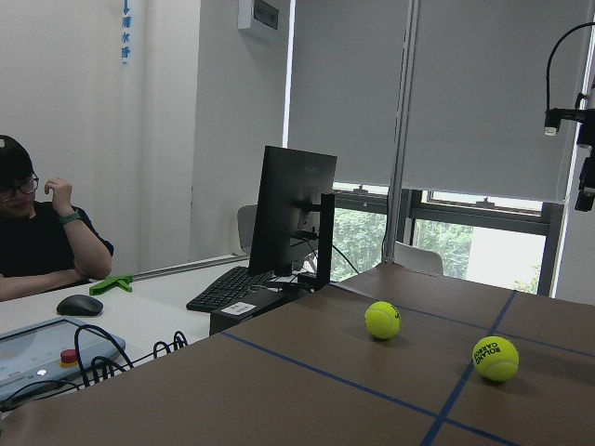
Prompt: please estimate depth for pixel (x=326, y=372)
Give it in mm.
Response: approx. 669 millimeters

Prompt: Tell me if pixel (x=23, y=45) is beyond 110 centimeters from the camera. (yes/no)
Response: yes

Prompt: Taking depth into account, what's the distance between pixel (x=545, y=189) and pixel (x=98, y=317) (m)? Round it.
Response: approx. 2.20 meters

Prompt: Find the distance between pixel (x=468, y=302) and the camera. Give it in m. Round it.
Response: approx. 1.09 meters

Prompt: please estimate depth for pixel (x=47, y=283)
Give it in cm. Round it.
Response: approx. 136 centimeters

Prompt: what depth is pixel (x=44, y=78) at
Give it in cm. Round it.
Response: approx. 220 centimeters

